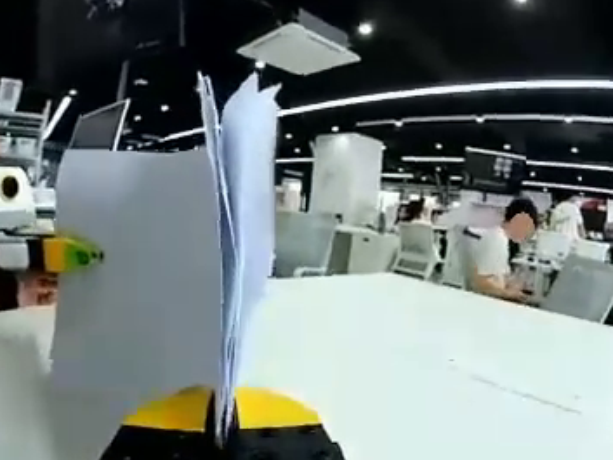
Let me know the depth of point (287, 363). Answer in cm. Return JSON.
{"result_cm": 41.6}
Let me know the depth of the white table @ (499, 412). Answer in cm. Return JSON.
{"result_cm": 32.4}
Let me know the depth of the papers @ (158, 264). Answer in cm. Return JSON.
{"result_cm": 24.9}
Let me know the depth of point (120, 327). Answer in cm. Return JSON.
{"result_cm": 25.1}
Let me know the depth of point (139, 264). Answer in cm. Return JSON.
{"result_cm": 24.9}
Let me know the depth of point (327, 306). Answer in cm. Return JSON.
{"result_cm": 71.4}
